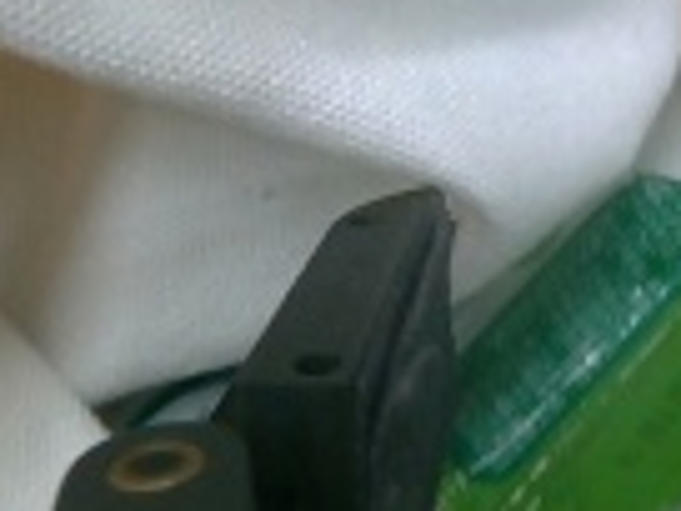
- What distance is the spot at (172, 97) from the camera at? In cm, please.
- It's about 9.3 cm away.
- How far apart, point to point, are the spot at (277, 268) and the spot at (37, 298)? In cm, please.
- Roughly 2.5 cm.
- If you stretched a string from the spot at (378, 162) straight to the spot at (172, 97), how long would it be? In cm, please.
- Just about 1.8 cm.
